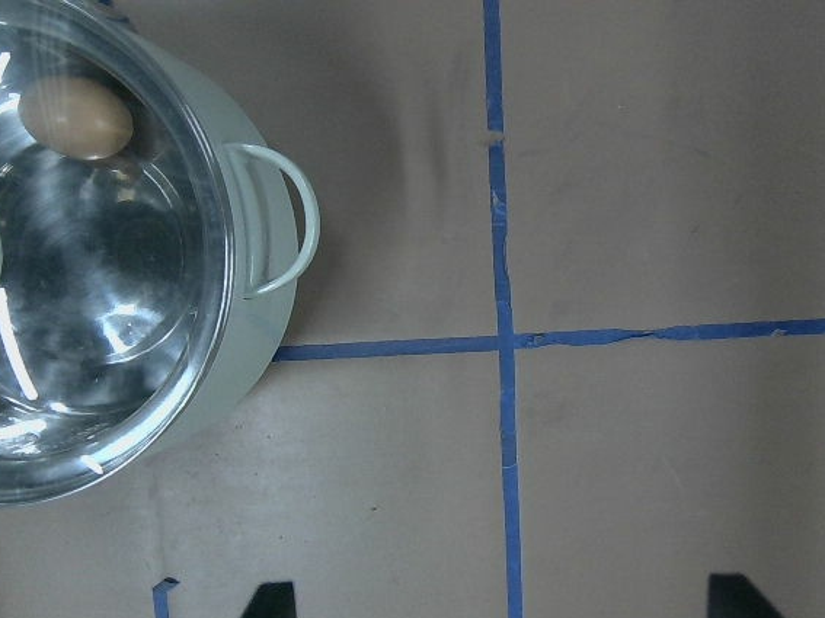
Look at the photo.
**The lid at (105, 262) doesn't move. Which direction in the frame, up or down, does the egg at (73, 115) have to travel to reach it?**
down

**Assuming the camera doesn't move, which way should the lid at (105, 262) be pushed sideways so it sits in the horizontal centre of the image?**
right

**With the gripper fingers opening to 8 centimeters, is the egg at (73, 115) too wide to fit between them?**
no

